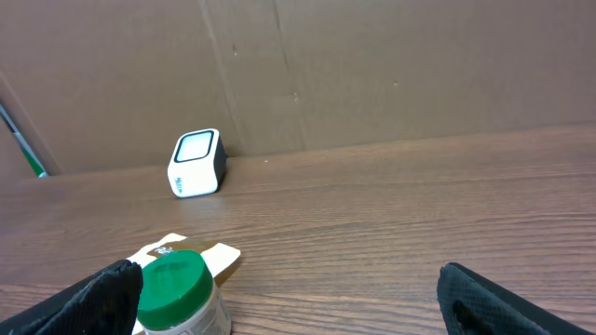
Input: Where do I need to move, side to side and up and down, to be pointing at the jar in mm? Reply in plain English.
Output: Lining the jaws up with the jar requires a translation of 89 millimeters to the left and 123 millimeters down.
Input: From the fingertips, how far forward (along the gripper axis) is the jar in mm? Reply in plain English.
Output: In the pointing direction, the distance still to close between the jaws and the jar is 96 millimeters.
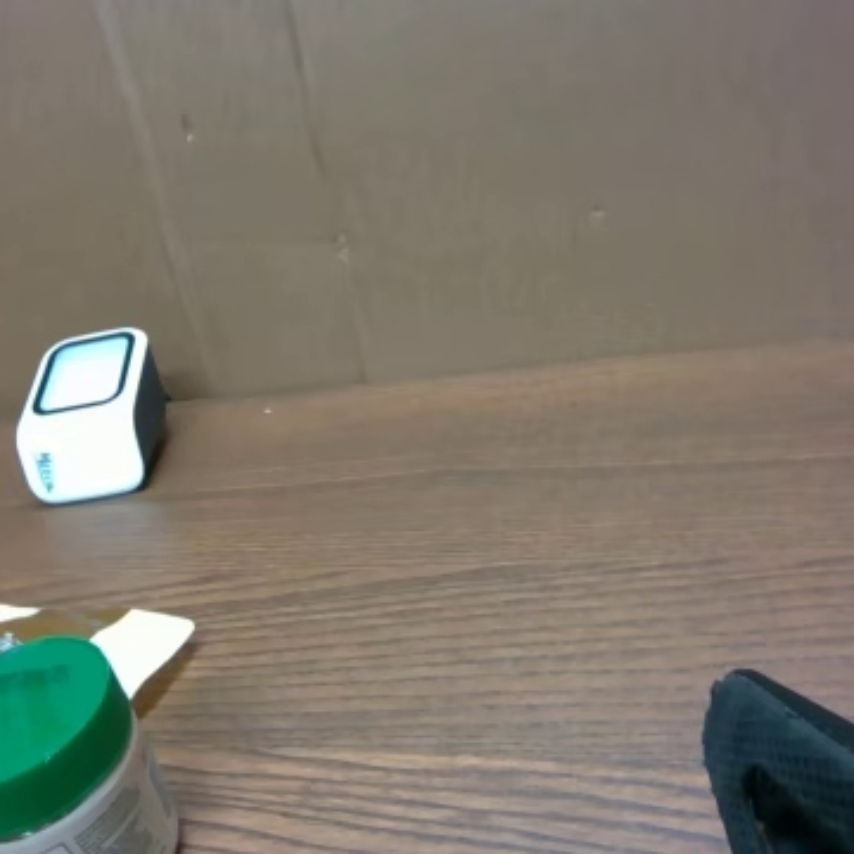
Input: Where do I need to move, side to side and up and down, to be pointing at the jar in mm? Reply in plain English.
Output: Lining the jaws up with the jar requires a translation of 89 millimeters to the left and 123 millimeters down.
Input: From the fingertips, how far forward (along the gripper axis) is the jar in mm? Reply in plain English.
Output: In the pointing direction, the distance still to close between the jaws and the jar is 96 millimeters.
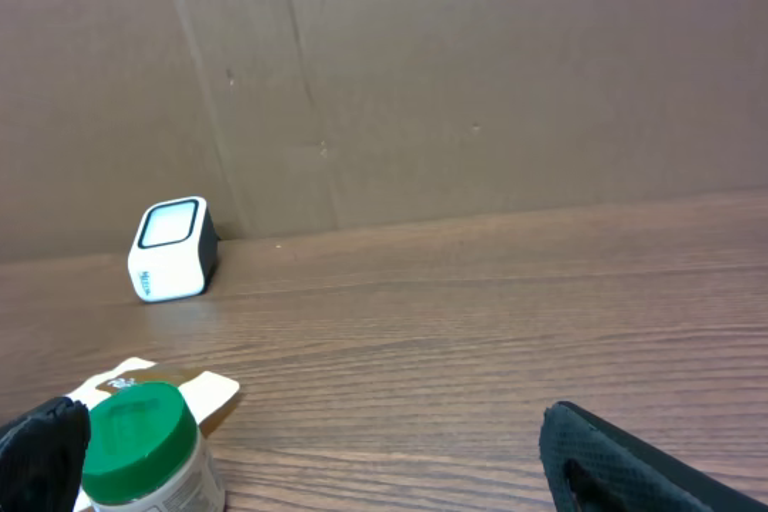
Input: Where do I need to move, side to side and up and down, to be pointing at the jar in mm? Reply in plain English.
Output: Lining the jaws up with the jar requires a translation of 89 millimeters to the left and 123 millimeters down.
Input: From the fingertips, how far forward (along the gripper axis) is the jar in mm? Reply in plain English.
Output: In the pointing direction, the distance still to close between the jaws and the jar is 96 millimeters.
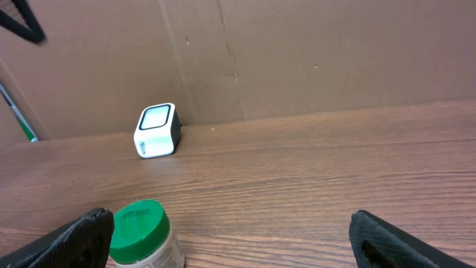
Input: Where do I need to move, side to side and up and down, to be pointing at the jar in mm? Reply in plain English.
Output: Lining the jaws up with the jar requires a translation of 88 millimeters to the left and 129 millimeters down.
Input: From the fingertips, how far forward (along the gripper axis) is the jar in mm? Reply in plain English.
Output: In the pointing direction, the distance still to close between the jaws and the jar is 95 millimeters.
